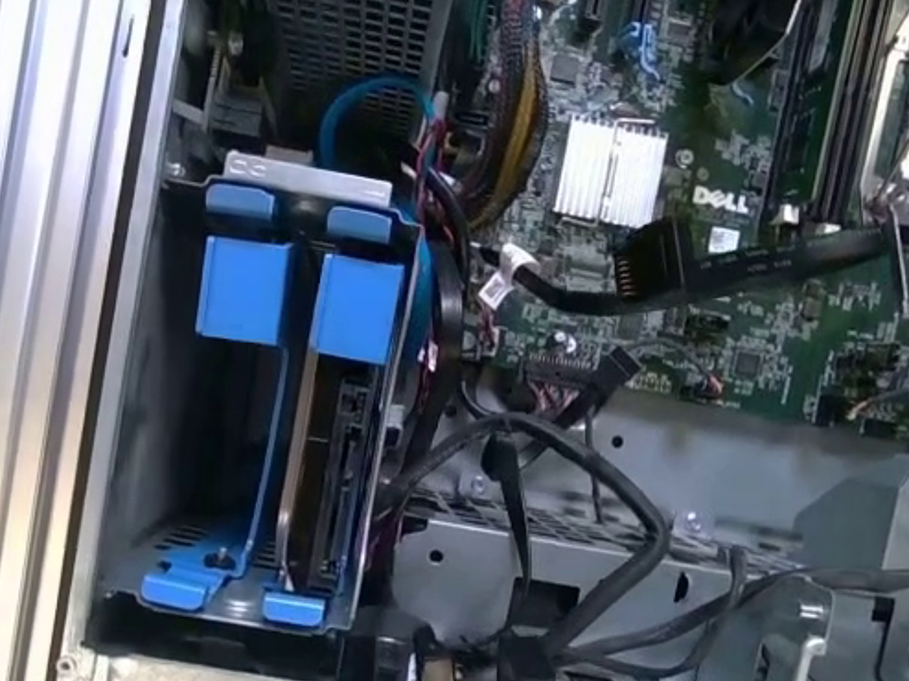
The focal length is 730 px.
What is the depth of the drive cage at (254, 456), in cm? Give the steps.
Physical size ≈ 12.3 cm
Endpoints: (228, 622), (301, 166)
Size in pixels = √((301 − 228)² + (622 − 166)²) = 462 px
Depth = focal length × physical size / size in pixels = 730 × 12.3 / 462 = 19.4 cm
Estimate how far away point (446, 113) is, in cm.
31.6
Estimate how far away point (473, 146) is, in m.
0.292
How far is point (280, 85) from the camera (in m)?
0.240
